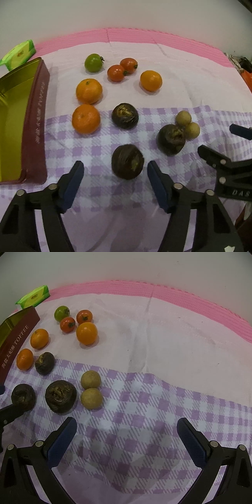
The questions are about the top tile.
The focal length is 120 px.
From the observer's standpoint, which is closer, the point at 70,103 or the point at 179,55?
the point at 70,103

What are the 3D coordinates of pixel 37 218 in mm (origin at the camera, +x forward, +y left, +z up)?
(95, 124, -132)

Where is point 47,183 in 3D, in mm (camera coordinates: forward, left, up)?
(122, 104, -77)

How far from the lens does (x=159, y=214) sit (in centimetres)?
11.8

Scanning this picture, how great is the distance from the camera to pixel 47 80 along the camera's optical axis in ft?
0.630

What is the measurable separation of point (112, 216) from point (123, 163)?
0.233 ft

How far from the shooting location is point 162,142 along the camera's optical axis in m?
0.146

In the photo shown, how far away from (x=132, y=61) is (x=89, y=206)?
0.242m

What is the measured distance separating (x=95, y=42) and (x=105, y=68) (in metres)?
0.153

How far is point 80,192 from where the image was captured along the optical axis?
0.404 feet

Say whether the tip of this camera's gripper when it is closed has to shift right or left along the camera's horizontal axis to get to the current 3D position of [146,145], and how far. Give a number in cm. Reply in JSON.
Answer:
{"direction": "right", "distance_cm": 3.9}

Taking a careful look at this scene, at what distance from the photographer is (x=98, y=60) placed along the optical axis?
0.197 metres

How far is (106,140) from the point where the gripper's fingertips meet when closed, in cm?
3.8

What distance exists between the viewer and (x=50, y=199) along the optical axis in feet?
0.178

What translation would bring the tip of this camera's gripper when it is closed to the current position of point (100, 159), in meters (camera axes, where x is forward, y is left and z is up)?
(0.017, 0.021, -0.002)

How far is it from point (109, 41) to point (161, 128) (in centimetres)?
30.3

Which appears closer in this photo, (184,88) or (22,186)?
(22,186)

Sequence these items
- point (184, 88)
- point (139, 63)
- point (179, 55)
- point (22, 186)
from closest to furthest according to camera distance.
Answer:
point (22, 186), point (184, 88), point (139, 63), point (179, 55)

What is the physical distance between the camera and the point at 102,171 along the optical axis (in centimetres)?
13.8

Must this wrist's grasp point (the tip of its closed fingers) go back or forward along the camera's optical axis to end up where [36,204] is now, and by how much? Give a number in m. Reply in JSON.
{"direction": "back", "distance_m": 0.078}

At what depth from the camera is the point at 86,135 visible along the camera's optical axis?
0.157 meters

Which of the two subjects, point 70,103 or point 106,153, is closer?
point 106,153

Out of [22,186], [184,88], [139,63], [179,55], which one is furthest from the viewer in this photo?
[179,55]

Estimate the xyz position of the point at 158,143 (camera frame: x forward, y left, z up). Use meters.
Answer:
(0.155, -0.044, -0.024)

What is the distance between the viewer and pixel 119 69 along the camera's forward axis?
0.189m

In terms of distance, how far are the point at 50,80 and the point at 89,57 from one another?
97 millimetres

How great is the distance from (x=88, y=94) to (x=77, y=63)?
0.439 ft
